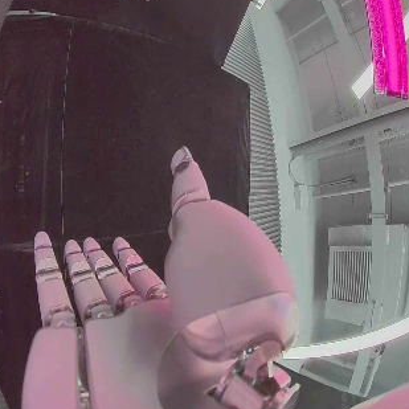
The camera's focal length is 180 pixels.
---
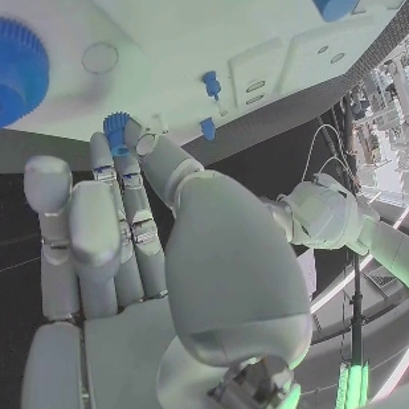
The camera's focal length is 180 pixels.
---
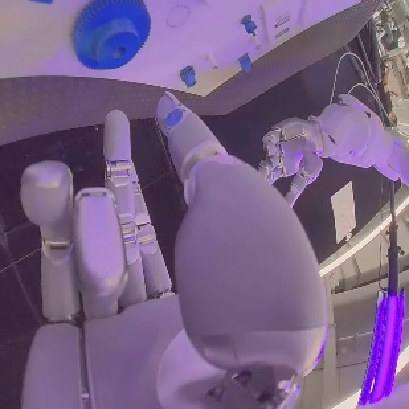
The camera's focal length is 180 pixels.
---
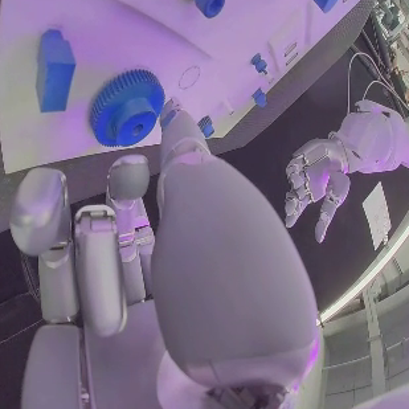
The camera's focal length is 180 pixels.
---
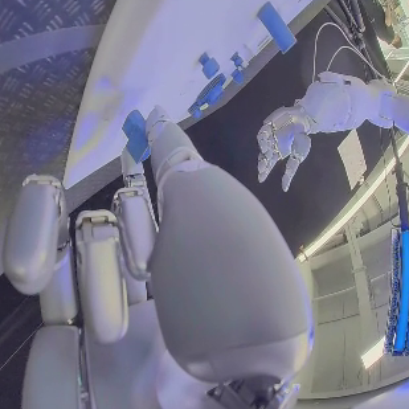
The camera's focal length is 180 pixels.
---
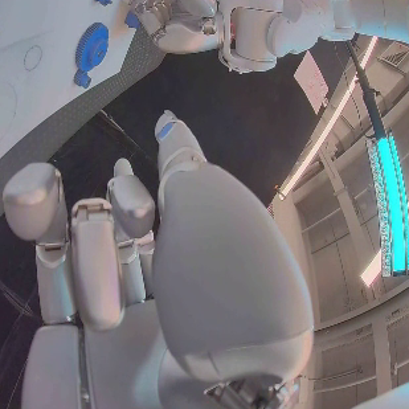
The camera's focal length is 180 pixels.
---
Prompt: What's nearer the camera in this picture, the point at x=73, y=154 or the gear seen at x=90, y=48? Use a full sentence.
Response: Of the point at x=73, y=154 and the gear seen at x=90, y=48, the lower depth value goes to the gear seen at x=90, y=48.

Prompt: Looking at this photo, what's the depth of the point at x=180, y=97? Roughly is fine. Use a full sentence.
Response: The point at x=180, y=97 is at a depth of 958 mm.

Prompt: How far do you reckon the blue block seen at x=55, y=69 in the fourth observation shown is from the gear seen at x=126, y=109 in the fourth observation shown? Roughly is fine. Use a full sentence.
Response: The estimated distance from the gear seen at x=126, y=109 in the fourth observation shown to the blue block seen at x=55, y=69 in the fourth observation shown is 63 mm.

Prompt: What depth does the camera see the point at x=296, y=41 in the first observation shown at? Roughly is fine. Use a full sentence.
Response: The point at x=296, y=41 in the first observation shown sits 2146 mm from the camera.

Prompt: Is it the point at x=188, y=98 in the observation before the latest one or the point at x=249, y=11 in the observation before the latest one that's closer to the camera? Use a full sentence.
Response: Measured from the camera, the closer of the point at x=188, y=98 in the observation before the latest one and the point at x=249, y=11 in the observation before the latest one is the point at x=249, y=11 in the observation before the latest one.

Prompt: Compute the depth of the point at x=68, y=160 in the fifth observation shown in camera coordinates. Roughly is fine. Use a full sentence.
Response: The estimated depth of the point at x=68, y=160 in the fifth observation shown from the camera is 109 mm.

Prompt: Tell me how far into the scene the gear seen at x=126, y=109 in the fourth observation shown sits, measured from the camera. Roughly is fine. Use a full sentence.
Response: The z-distance from the camera to the gear seen at x=126, y=109 in the fourth observation shown is 104 mm.

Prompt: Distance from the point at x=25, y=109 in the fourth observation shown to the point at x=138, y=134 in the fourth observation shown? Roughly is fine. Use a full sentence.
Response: Between the point at x=138, y=134 in the fourth observation shown and the point at x=25, y=109 in the fourth observation shown, the distance is 83 mm.

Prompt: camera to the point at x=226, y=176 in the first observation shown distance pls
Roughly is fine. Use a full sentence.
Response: The point at x=226, y=176 in the first observation shown sits 1045 mm from the camera.

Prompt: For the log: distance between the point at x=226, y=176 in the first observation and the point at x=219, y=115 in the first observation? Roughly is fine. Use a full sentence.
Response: The actual distance between the point at x=226, y=176 in the first observation and the point at x=219, y=115 in the first observation is close to 295 mm.

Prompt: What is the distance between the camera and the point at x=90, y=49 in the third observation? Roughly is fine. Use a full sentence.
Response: The point at x=90, y=49 in the third observation lies at roughly 89 mm from the camera.

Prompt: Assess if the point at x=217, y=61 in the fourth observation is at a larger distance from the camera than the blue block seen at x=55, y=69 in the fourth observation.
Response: Yep.

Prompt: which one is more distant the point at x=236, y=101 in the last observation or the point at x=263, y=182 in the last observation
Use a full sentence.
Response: Between the point at x=236, y=101 in the last observation and the point at x=263, y=182 in the last observation, the object deeper in the scene is the point at x=263, y=182 in the last observation.

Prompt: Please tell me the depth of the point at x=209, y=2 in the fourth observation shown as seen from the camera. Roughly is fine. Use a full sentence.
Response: By my estimate, the point at x=209, y=2 in the fourth observation shown is 61 mm from the camera.

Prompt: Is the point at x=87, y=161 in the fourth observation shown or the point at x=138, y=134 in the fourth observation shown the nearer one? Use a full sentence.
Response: In the depth comparison of the point at x=87, y=161 in the fourth observation shown and the point at x=138, y=134 in the fourth observation shown, the closer one is the point at x=138, y=134 in the fourth observation shown.

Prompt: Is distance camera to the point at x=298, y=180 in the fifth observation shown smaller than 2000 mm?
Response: Yep.

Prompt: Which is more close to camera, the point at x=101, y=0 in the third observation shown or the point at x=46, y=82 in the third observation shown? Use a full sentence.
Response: Checking the point at x=101, y=0 in the third observation shown against the point at x=46, y=82 in the third observation shown, the one with less depth is the point at x=101, y=0 in the third observation shown.

